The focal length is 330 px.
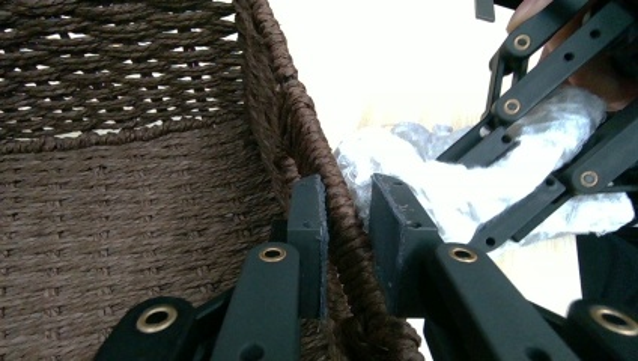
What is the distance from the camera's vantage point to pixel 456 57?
1.084 feet

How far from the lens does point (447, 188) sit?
108 millimetres

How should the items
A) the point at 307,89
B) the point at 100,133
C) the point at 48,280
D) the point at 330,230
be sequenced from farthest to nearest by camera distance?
the point at 307,89 > the point at 100,133 > the point at 48,280 > the point at 330,230

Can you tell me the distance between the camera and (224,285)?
19.4 cm

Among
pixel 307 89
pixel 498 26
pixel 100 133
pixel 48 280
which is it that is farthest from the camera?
pixel 498 26

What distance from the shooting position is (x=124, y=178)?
218mm

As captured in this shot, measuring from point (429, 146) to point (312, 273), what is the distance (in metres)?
0.074

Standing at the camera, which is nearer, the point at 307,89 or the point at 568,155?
the point at 568,155

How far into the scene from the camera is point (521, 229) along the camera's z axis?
0.108m

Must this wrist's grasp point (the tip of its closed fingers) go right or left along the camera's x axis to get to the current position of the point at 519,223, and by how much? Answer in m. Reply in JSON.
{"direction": "right", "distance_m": 0.055}

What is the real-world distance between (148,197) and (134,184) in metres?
0.014

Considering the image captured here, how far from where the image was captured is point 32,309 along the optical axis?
177 millimetres

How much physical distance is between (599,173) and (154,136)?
24.5cm

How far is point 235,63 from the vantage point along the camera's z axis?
0.209 meters

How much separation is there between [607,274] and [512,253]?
166 mm

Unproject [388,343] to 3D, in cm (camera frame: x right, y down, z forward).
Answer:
(1.6, 3.8, 7.5)

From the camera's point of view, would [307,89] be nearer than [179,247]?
No

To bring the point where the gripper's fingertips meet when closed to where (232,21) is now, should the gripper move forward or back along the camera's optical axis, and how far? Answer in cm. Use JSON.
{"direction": "forward", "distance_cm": 7.3}

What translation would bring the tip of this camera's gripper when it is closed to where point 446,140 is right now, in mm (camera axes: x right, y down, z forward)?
(39, -23, 11)

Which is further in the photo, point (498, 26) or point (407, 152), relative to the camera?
point (498, 26)

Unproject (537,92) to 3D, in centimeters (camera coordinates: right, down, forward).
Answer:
(7.2, -2.9, 10.7)

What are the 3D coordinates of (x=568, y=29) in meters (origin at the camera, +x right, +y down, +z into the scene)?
(0.090, -0.055, 0.117)

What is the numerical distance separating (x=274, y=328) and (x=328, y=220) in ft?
0.159

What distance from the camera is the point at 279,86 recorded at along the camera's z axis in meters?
0.125

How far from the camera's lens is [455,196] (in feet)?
0.354

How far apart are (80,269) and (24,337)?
3.8 centimetres

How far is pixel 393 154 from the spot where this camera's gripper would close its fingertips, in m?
0.024
